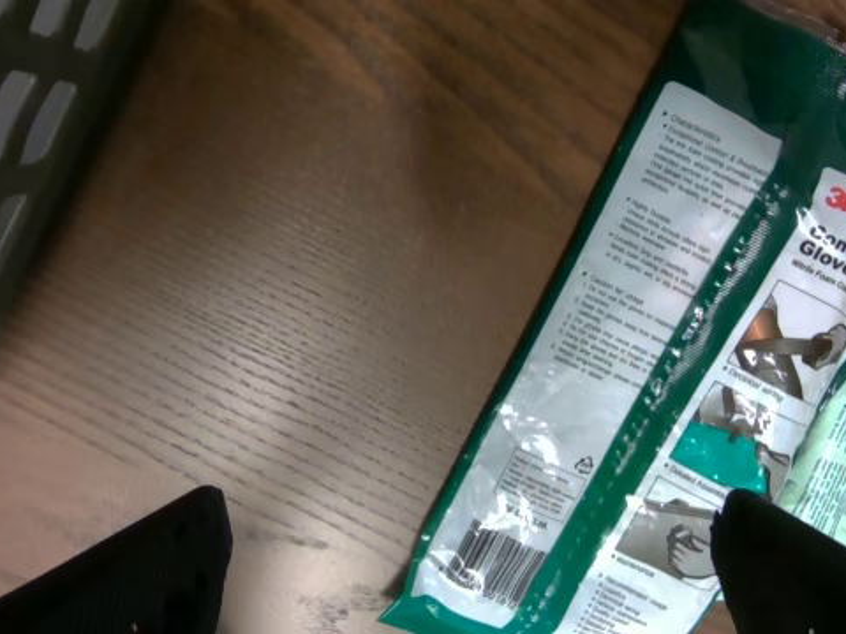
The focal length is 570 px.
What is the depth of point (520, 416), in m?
0.240
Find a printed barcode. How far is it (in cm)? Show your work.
Pixel: (496, 564)
Edges: (458, 546), (529, 582)
Apparent span = √((529 - 458)² + (582 - 546)²) = 80 px
Actual span ≈ 3.6 cm
Distance from the camera = focal length · actual span / apparent span = 570 · 3.6 / 80 = 25.6 cm
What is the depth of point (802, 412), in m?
0.236
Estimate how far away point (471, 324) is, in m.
0.240
